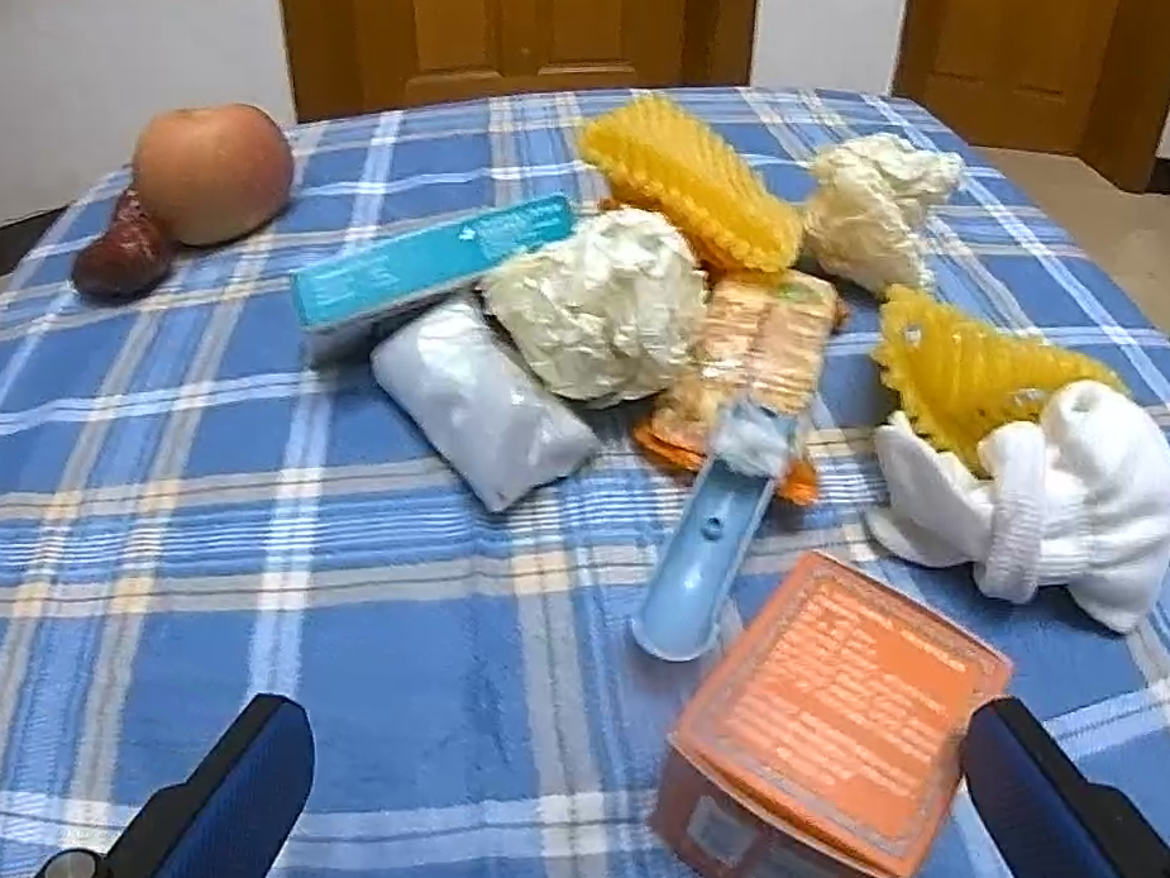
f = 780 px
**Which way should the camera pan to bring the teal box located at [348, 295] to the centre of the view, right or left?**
Left.

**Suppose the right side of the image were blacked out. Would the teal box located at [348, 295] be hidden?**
No.

